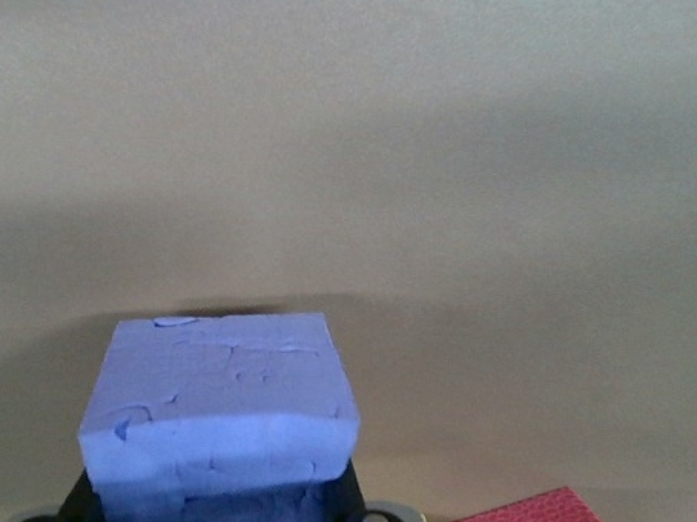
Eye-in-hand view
### If the pink block seen at 556,521 and the purple block seen at 208,406 exchange spots in this image, where does the pink block seen at 556,521 sit relative to the purple block seen at 208,406, left or right?
left

### Picture this frame reflected across its vertical center line. On which side of the purple block seen at 208,406, left or right, does the pink block seen at 556,521 land?
left

### If the true camera distance of the purple block seen at 208,406 were mistakenly recorded as the distance of the pink block seen at 556,521, would the recorded value for the pink block seen at 556,521 be too high or too low?
too low

